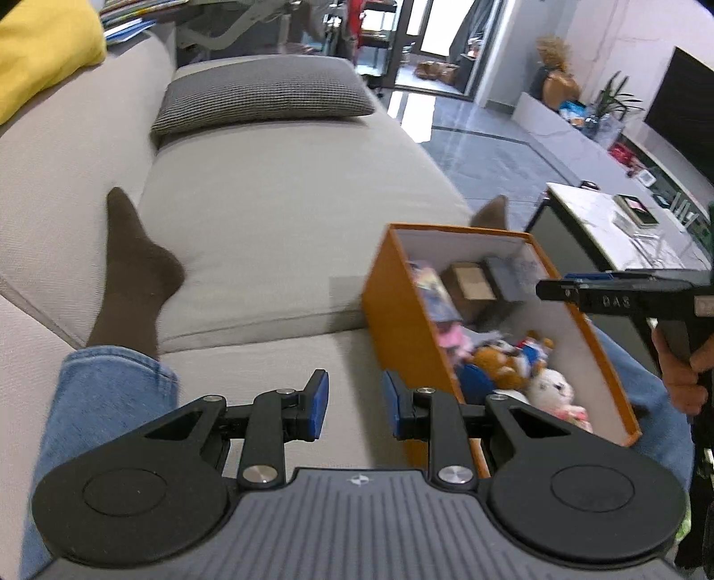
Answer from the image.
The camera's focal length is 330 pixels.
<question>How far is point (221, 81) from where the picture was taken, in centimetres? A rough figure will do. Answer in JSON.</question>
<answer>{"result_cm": 60}</answer>
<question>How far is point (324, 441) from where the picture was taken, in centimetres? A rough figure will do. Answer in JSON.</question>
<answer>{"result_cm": 29}</answer>
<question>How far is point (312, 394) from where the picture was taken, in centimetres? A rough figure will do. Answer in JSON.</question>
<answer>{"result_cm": 11}</answer>
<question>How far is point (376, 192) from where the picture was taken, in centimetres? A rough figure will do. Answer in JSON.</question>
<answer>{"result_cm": 54}</answer>
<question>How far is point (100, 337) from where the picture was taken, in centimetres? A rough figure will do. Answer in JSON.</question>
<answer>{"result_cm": 26}</answer>
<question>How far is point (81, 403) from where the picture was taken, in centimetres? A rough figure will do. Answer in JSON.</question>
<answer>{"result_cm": 18}</answer>
